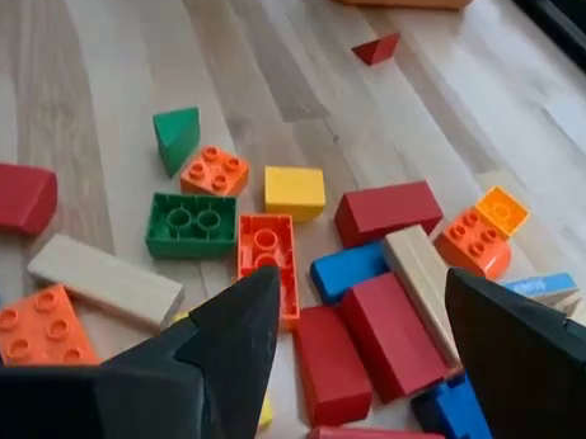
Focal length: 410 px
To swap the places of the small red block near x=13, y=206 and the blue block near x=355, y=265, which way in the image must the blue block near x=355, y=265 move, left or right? Left.
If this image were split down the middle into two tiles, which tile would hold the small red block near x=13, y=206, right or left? Left.
